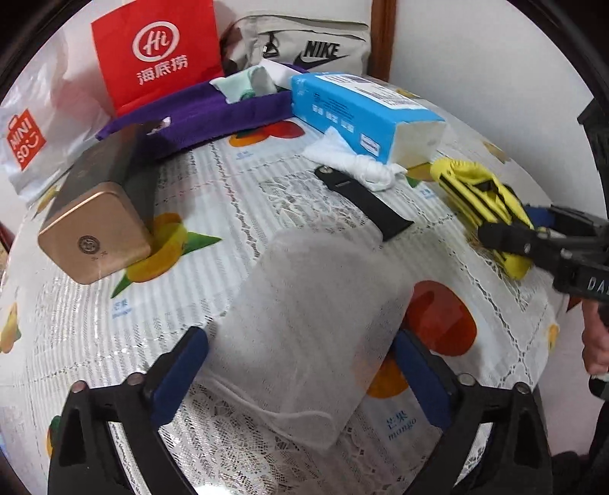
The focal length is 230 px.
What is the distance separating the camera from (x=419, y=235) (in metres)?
0.15

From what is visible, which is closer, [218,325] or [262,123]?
[218,325]

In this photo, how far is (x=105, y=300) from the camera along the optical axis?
11.9 centimetres

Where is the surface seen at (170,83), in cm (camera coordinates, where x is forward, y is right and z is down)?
(28.3, -24.0, -33.5)

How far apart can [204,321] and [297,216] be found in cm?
9.0

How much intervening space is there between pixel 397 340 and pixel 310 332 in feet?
0.15

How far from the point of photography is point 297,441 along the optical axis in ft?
0.28

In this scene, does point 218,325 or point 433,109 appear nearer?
point 218,325

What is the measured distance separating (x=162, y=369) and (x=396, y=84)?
84.8 centimetres

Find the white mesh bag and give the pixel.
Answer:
(312, 324)

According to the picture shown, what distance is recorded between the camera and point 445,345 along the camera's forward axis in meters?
0.11

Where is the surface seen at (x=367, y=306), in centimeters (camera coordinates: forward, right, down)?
(12.2, 3.6, 2.3)

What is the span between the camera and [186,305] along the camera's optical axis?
0.397 ft

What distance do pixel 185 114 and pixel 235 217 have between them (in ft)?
0.88

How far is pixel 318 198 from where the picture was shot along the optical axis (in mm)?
167

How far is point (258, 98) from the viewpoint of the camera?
0.691 ft

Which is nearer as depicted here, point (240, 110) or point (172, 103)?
point (240, 110)

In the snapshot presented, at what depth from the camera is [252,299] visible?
4.89 inches
